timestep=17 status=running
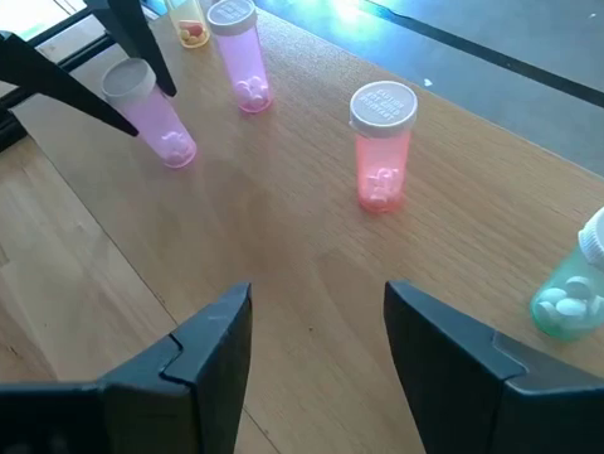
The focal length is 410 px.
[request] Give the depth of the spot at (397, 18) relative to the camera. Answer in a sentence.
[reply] It's 1902 millimeters away.
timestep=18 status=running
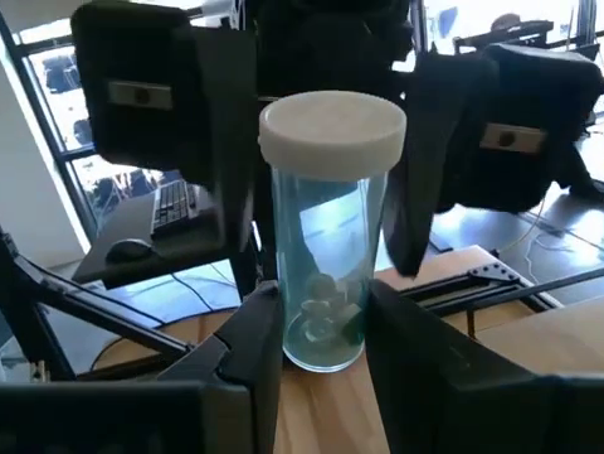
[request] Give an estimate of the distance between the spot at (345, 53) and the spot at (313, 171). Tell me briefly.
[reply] Around 105 millimeters, point to point.
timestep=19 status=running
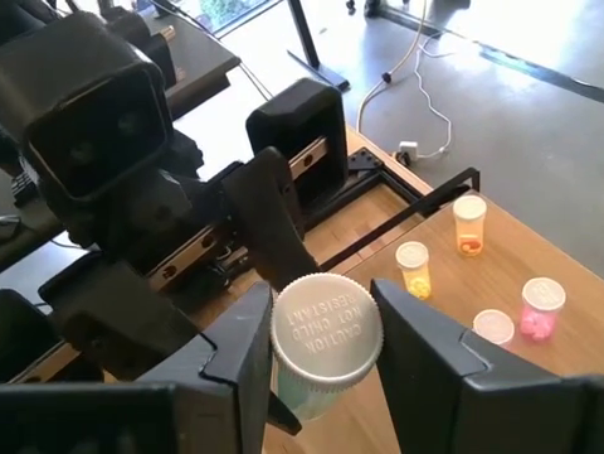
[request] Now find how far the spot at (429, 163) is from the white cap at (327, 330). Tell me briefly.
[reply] Estimated: 1825 millimeters.
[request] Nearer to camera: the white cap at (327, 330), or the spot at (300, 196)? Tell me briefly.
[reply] The white cap at (327, 330), it seems.
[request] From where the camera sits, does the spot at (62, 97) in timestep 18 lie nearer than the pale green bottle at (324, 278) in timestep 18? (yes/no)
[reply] No
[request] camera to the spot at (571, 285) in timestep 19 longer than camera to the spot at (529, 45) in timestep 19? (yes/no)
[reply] No
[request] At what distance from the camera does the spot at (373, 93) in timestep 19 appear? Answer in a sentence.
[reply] It's roughly 2245 millimeters from the lens.
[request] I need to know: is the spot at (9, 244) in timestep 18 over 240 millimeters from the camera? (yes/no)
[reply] Yes
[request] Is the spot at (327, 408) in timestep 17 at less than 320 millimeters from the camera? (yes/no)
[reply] Yes
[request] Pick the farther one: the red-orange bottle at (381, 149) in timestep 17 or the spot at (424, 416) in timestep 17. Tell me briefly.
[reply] The red-orange bottle at (381, 149) in timestep 17, by depth.
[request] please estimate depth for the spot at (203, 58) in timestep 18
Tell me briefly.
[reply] Approximately 150 millimeters.
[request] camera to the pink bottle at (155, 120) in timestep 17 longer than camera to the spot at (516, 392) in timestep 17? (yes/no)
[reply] Yes
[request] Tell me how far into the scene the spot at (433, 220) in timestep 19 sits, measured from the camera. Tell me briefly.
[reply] 435 millimeters or so.
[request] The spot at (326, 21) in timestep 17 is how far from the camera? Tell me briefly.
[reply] Somewhere near 1971 millimeters.
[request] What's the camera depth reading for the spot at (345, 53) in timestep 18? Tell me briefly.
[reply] About 159 millimeters.
